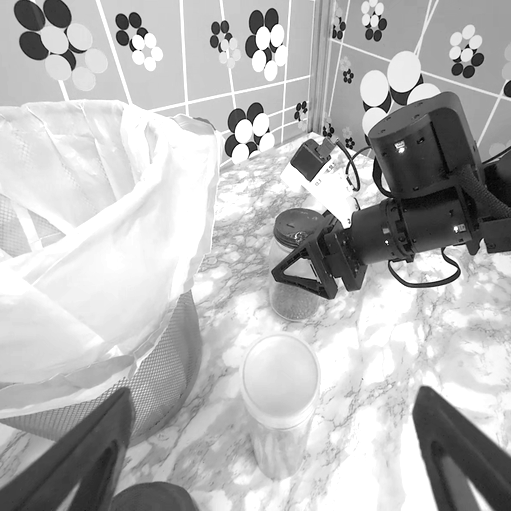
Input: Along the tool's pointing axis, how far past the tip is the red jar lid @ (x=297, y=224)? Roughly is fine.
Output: 10 inches.
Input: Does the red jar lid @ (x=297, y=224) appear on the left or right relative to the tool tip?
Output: Right.
